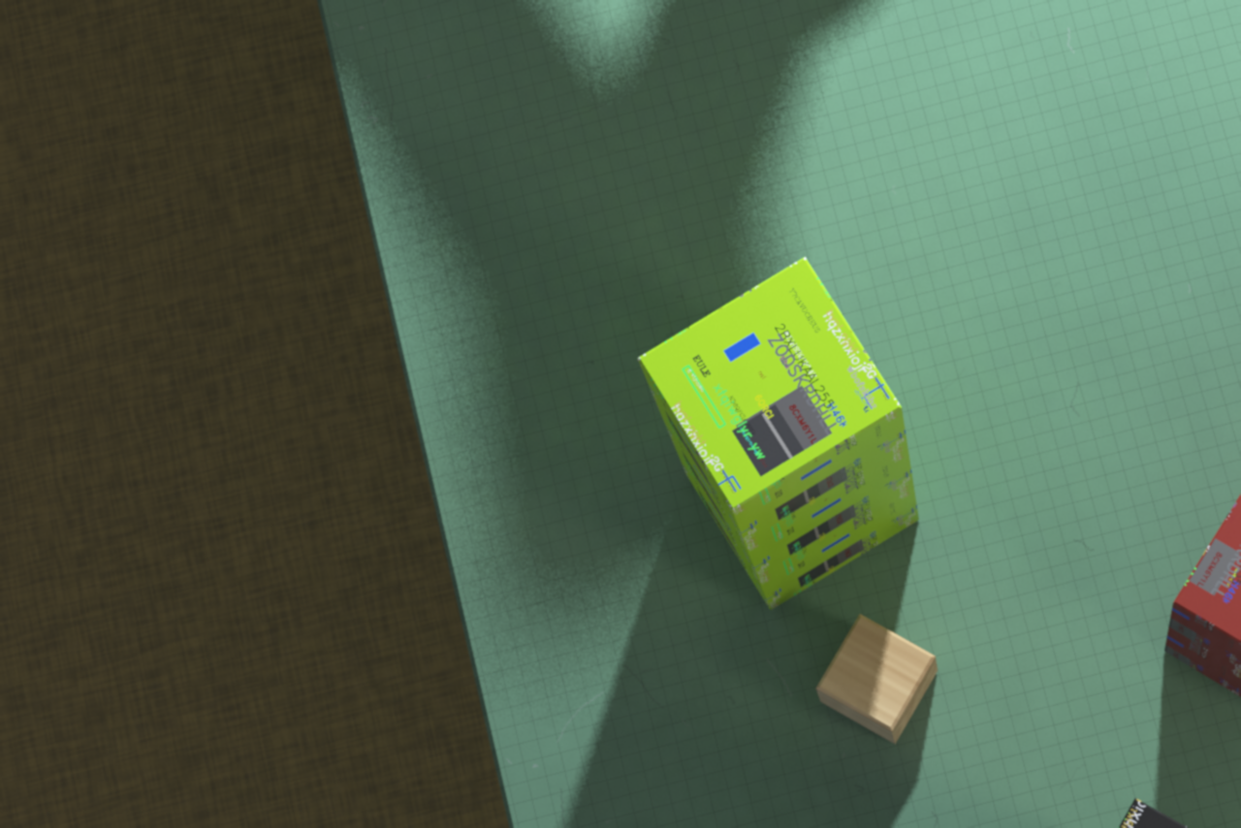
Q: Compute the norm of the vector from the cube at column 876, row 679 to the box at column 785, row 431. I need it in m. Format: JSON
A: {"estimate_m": 0.18}
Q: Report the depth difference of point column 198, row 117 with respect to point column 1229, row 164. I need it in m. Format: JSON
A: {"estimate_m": 0.74}
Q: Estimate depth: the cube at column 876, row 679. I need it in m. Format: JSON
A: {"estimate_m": 1.48}
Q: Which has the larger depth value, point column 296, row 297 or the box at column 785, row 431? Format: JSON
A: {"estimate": "point column 296, row 297"}
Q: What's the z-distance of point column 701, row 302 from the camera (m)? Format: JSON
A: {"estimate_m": 1.56}
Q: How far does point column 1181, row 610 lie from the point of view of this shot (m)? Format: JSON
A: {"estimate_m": 1.41}
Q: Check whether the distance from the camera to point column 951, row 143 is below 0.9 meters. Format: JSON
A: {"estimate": false}
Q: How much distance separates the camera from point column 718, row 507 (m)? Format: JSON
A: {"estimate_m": 1.43}
